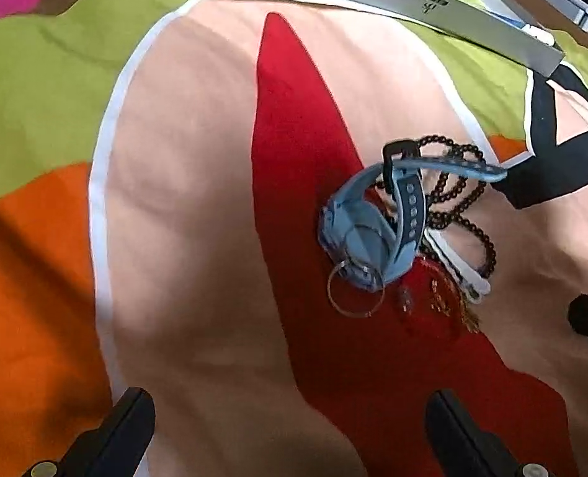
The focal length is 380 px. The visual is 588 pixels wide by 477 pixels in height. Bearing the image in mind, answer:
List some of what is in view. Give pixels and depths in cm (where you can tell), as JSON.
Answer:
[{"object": "thin silver ring", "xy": [353, 292]}, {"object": "bright cartoon-print bedspread", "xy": [5, 219], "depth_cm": 15.8}]

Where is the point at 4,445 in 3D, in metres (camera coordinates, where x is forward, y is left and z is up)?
(0.084, 0.097, -0.065)

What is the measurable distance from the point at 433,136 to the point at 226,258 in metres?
0.17

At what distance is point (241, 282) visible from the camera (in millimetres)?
172

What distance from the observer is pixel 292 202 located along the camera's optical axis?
0.20 m

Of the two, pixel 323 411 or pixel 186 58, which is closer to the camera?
pixel 323 411

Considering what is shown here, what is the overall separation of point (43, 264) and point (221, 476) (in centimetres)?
12.7

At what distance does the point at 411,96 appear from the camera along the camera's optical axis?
0.826 feet

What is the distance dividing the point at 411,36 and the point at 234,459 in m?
0.29

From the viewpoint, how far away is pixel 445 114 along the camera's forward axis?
257 mm

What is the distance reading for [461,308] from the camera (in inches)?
7.97

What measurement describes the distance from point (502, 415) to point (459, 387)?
27mm

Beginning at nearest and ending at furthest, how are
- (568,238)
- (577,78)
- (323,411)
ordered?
(323,411) < (568,238) < (577,78)

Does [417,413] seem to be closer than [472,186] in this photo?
Yes

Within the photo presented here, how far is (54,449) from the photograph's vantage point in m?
0.09

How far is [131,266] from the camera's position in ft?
0.52

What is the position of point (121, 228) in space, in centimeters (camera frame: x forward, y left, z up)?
(16.1, 7.8, 0.6)

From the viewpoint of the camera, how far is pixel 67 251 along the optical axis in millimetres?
157
